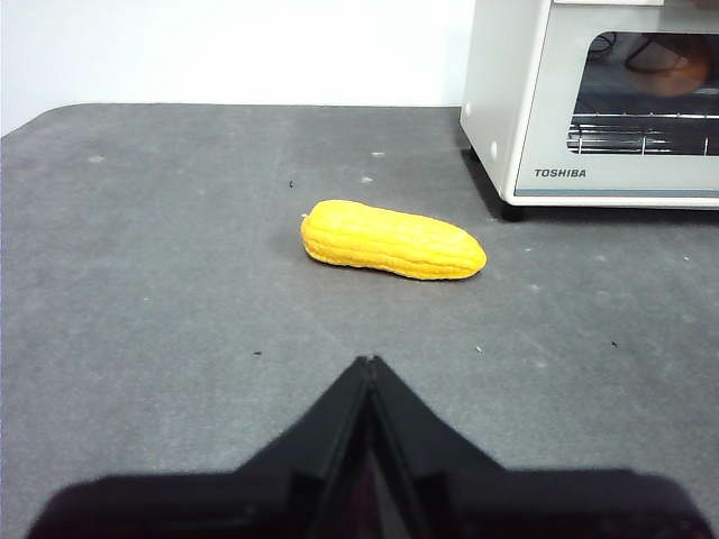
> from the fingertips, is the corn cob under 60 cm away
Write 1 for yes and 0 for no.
1
